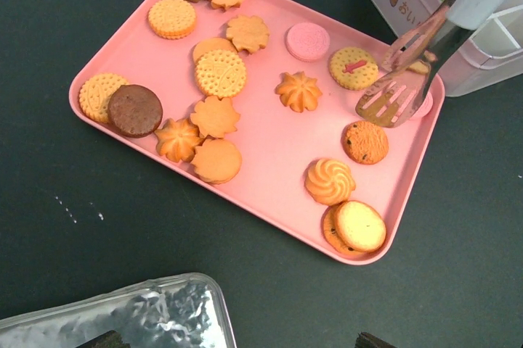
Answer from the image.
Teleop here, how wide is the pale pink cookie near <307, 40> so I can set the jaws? Approximately 4.4 centimetres
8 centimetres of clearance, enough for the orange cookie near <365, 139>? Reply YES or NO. YES
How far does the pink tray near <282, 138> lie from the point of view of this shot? Approximately 28.5 centimetres
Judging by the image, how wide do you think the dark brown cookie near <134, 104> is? Approximately 4.3 centimetres
